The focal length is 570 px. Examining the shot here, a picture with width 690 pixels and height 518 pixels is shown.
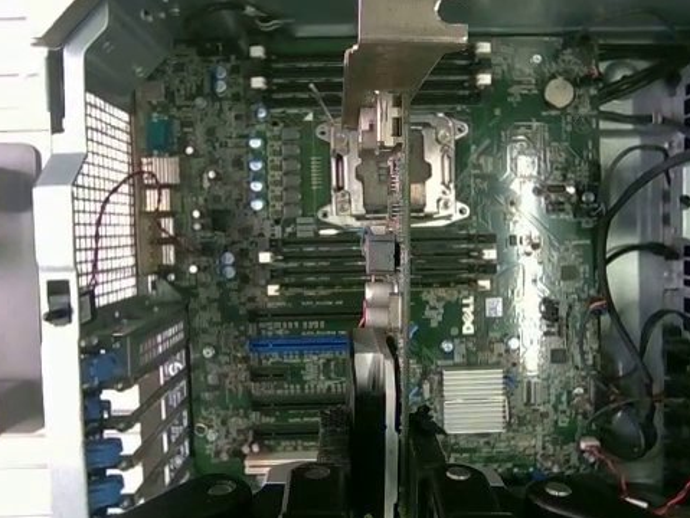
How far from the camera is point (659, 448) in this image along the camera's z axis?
379 millimetres

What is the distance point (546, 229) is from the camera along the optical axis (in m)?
0.39

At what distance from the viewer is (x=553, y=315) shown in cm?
38.7

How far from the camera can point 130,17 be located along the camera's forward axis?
276 mm

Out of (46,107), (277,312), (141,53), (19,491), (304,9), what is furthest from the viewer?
(19,491)

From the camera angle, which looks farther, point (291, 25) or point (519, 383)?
point (519, 383)

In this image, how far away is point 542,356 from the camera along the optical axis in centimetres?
39.1

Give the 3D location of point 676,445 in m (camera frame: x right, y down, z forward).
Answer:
(0.202, 0.114, 0.340)

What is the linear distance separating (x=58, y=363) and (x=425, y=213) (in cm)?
23.8

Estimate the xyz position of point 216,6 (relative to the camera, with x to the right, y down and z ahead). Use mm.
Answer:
(-73, -144, 321)

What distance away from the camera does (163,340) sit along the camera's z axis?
0.34 meters

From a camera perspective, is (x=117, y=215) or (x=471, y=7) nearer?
(x=117, y=215)

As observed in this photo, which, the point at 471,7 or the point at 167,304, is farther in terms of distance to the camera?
the point at 167,304

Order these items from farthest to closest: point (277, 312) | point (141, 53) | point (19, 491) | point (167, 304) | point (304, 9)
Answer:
point (19, 491)
point (277, 312)
point (167, 304)
point (304, 9)
point (141, 53)

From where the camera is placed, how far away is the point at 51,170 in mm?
243

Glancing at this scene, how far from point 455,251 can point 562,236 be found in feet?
0.24

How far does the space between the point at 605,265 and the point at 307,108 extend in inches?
8.99

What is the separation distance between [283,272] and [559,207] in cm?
19.3

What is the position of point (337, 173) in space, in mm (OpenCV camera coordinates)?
(-5, -58, 381)

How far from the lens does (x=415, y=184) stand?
0.38 metres

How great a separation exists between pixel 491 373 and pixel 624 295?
0.11m

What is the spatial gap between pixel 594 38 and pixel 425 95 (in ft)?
0.40

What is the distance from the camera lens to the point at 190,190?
1.260ft
